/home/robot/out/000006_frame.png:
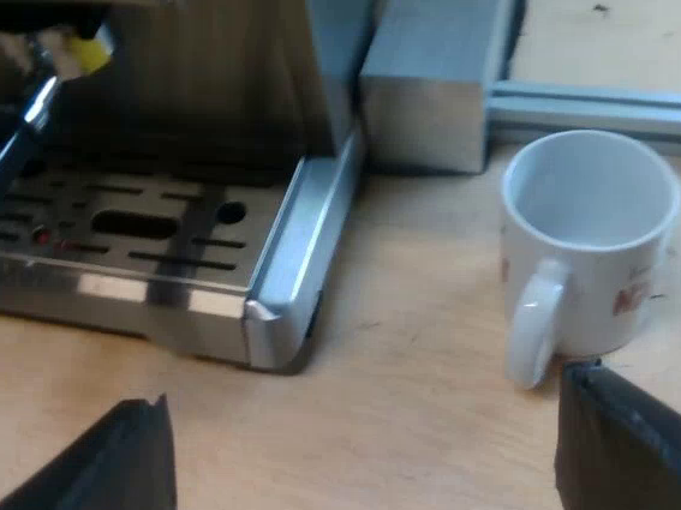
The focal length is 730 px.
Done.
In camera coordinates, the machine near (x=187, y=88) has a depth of 45.0 cm.
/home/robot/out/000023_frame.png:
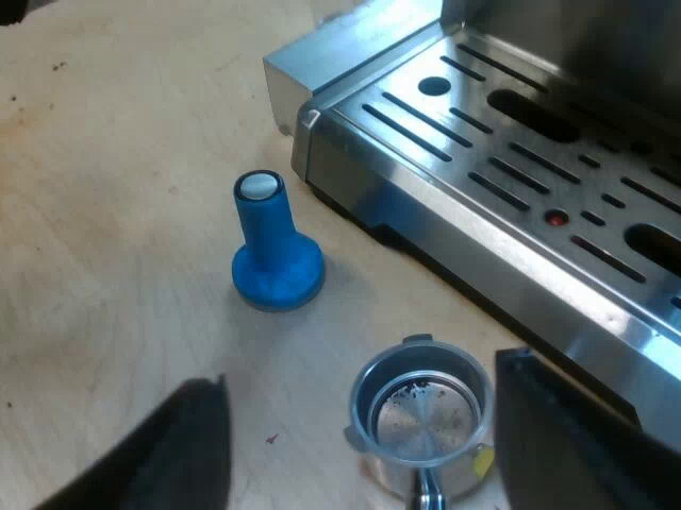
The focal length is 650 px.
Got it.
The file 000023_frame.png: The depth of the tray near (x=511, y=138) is 34.1 cm.
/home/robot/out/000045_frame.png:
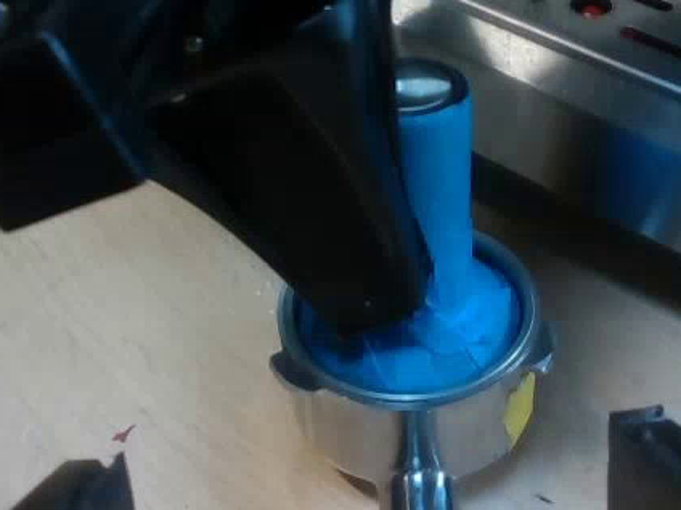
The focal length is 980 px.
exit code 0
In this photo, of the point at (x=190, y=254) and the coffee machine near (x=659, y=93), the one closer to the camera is the coffee machine near (x=659, y=93).
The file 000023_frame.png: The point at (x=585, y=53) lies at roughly 35.8 cm from the camera.
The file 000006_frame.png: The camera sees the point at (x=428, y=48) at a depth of 46.8 cm.
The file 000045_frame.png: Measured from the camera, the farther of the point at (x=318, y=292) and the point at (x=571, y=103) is the point at (x=571, y=103).
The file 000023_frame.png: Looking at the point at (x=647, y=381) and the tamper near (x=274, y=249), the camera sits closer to the point at (x=647, y=381).
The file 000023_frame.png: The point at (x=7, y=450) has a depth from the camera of 31.1 cm.
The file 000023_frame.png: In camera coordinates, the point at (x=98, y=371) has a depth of 33.5 cm.
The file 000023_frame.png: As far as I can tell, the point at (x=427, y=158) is 33.6 cm from the camera.
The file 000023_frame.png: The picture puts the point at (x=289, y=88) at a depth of 40.8 cm.
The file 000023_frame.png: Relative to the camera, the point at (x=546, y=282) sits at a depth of 28.6 cm.
